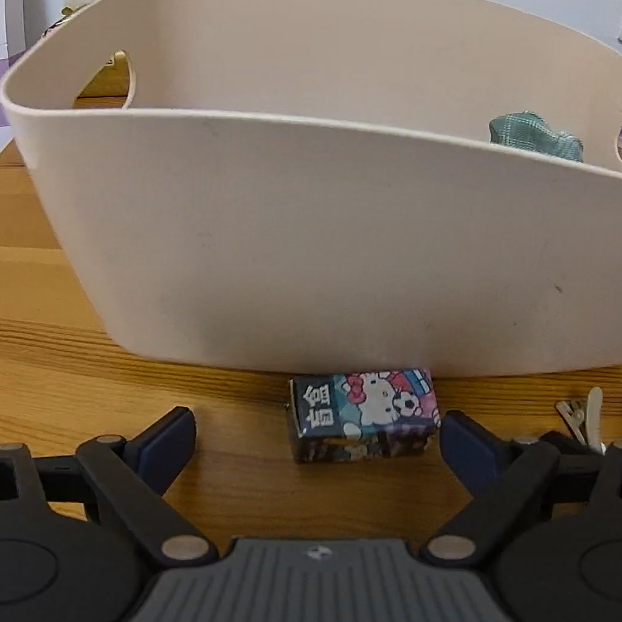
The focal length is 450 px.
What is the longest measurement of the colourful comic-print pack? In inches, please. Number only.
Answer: 2.0
